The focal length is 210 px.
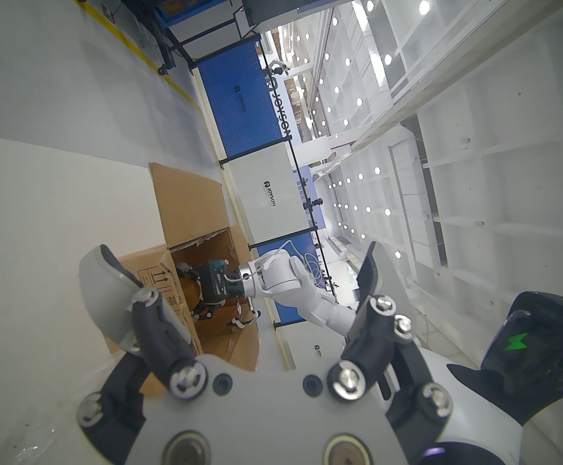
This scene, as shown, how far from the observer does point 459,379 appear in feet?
1.32

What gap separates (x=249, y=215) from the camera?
3326 mm

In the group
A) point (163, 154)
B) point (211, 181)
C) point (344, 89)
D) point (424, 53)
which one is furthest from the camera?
point (344, 89)

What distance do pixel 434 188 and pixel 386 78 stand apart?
2.69 meters

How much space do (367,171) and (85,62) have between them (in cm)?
675.3

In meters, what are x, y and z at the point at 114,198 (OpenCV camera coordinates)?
(-0.317, -0.078, 0.420)

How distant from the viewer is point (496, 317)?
3895mm

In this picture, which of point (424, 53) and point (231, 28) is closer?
point (231, 28)

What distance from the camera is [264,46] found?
10.170ft

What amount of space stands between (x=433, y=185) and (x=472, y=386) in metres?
5.48

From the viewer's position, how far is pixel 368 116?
522.2cm

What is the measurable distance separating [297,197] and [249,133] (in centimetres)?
119.2

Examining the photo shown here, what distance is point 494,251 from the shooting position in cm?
368.7

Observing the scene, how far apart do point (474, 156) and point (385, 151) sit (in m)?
2.16

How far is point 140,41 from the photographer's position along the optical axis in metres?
1.86

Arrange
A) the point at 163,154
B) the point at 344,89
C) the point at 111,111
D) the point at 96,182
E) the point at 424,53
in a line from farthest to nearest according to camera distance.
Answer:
the point at 344,89 > the point at 424,53 > the point at 163,154 > the point at 111,111 > the point at 96,182

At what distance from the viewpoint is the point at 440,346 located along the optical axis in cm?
459.7

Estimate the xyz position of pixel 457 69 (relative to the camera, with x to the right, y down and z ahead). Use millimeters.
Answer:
(3072, -2722, 3101)

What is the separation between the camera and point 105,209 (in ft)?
1.29

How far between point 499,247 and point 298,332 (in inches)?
157.33

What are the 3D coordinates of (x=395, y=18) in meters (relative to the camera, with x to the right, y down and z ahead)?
(2.486, -4.265, 3.729)

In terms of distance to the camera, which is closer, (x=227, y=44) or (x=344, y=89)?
(x=227, y=44)
